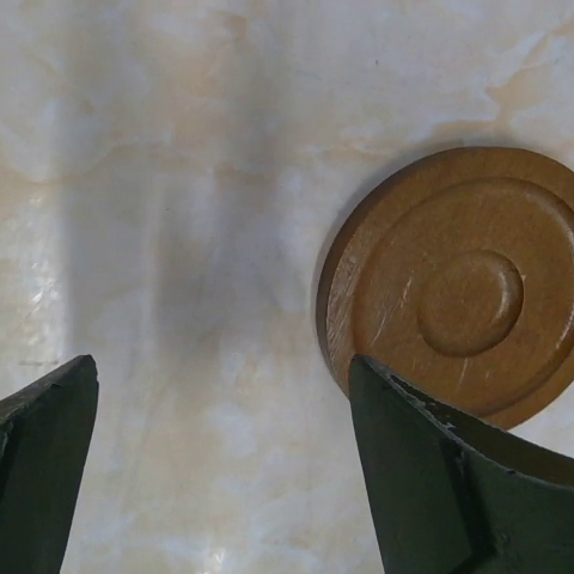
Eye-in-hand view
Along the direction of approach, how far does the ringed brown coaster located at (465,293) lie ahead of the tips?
38mm.
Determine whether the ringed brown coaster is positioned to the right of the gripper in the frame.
Yes.
